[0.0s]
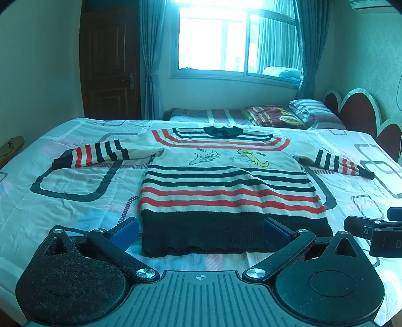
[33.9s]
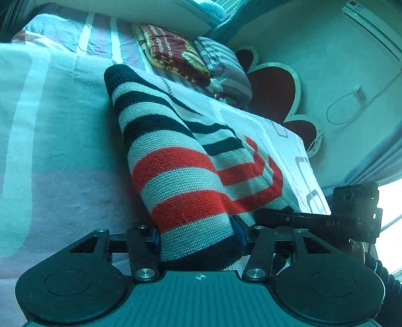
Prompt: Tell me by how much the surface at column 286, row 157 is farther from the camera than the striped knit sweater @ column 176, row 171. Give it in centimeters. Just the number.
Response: 46.2

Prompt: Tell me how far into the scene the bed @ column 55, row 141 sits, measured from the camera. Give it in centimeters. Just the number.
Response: 12.1

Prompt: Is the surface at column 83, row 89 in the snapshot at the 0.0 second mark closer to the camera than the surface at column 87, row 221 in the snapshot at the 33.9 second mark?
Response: nope

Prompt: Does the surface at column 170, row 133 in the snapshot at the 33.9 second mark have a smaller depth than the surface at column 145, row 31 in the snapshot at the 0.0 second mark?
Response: yep

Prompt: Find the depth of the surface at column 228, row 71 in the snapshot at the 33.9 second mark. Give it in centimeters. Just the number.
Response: 128.7

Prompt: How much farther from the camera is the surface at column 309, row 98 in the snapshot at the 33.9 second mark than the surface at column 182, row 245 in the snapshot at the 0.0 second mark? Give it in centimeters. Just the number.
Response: 107.6

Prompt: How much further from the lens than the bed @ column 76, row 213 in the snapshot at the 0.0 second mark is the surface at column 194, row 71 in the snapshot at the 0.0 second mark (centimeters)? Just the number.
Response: 158.5

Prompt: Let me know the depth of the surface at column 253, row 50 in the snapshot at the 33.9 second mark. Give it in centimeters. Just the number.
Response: 167.5

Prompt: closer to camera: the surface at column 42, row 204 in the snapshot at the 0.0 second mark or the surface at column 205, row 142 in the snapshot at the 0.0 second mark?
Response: surface at column 42, row 204 in the snapshot at the 0.0 second mark

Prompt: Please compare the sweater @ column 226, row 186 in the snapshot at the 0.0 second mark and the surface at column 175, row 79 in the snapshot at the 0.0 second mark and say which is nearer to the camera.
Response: sweater @ column 226, row 186 in the snapshot at the 0.0 second mark

